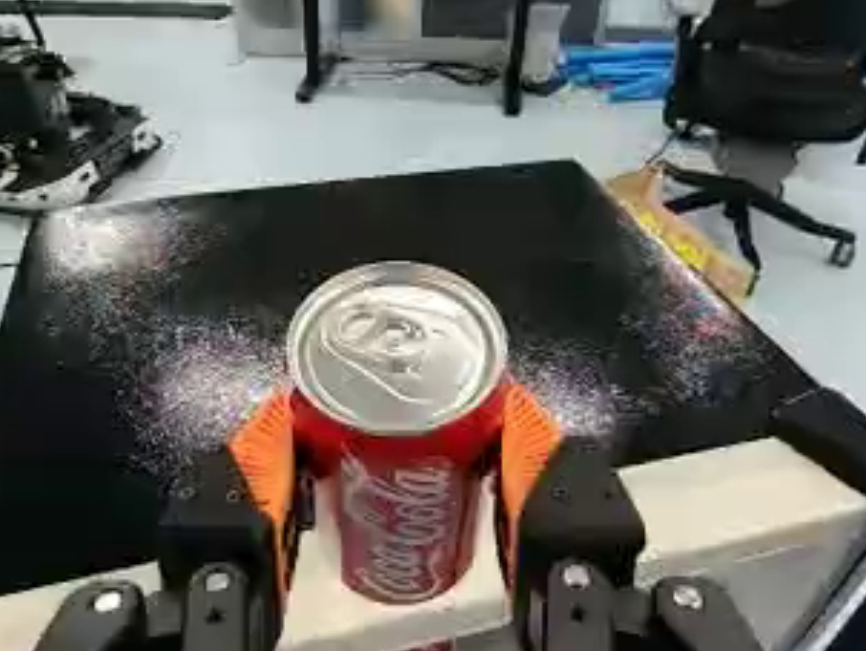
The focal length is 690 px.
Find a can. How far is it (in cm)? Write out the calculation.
Location: (400, 354)
Edges: (296, 433), (497, 433)
Span in pixels = 497 − 296 = 201 px
True span ≈ 4.8 cm
Depth = focal length × true span ÷ span in pixels = 690 × 4.8 ÷ 201 = 16.5 cm
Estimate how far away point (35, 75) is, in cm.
202.8
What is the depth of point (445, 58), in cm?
317.8
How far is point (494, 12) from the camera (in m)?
3.038
